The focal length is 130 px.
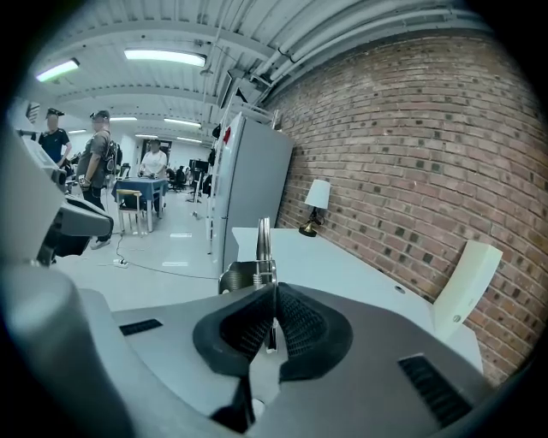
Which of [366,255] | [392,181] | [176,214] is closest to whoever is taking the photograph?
[392,181]

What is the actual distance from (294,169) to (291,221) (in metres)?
0.504

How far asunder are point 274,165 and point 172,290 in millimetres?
1447

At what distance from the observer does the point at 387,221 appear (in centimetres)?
54.5

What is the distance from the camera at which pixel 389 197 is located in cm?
54.0

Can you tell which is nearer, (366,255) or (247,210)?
(366,255)

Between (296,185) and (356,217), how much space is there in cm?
62.5

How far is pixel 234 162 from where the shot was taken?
2.993ft

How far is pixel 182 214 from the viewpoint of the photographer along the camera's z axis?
2.493 m

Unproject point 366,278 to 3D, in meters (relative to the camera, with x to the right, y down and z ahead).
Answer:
(0.405, 0.265, 0.475)

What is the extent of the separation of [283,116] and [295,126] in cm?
39.0

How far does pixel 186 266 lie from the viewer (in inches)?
47.97

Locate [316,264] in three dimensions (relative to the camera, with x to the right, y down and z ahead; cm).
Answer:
(17.7, 20.1, 53.4)

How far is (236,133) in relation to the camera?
84.4 cm

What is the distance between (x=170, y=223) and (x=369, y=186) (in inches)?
110.24

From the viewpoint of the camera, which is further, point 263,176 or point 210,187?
point 210,187

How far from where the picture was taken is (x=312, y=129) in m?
1.011

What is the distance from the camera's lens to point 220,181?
1.125m

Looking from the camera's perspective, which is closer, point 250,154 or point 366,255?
point 366,255

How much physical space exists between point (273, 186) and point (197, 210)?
2442mm

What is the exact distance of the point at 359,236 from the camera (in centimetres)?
67.1

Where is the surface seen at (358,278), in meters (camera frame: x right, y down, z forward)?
(0.354, 0.256, 0.472)

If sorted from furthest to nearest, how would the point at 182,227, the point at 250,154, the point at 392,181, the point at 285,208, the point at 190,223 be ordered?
the point at 190,223 → the point at 182,227 → the point at 285,208 → the point at 250,154 → the point at 392,181
